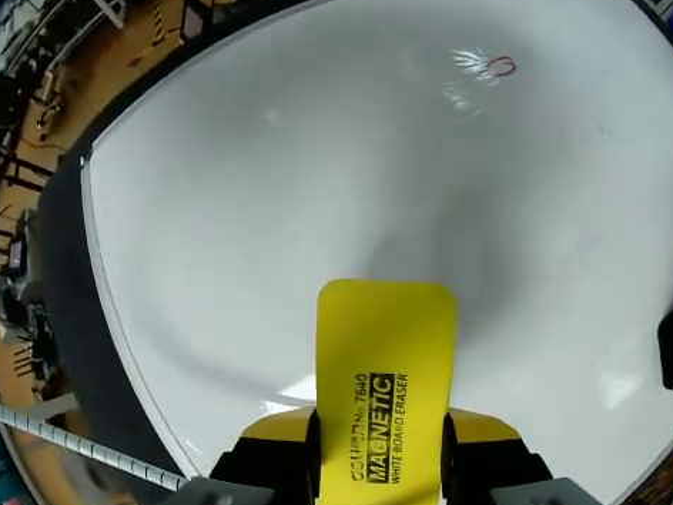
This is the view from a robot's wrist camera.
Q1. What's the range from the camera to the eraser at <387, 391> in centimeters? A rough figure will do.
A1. 9 cm.

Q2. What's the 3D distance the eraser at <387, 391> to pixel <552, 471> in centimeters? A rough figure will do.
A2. 19 cm.

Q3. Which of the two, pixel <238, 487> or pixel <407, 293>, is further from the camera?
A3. Pixel <407, 293>.

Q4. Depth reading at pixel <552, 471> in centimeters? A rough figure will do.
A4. 14 cm.

